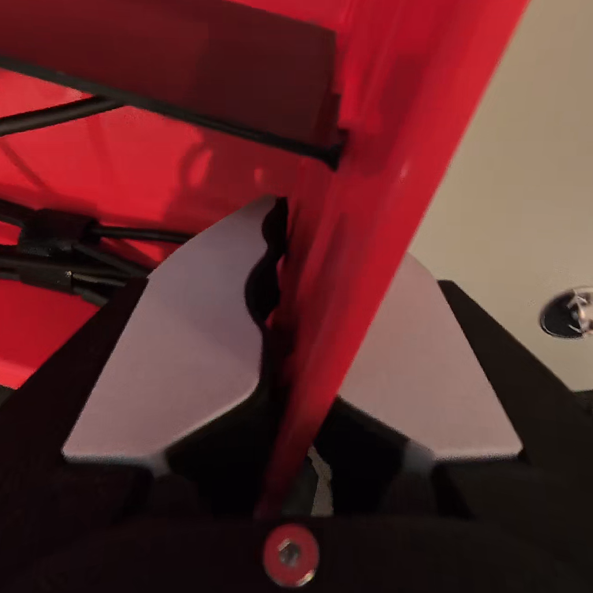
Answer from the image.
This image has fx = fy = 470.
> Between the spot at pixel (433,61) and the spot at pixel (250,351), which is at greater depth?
the spot at pixel (250,351)
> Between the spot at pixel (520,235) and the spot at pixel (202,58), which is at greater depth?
the spot at pixel (520,235)
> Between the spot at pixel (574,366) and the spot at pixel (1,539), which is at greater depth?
the spot at pixel (574,366)
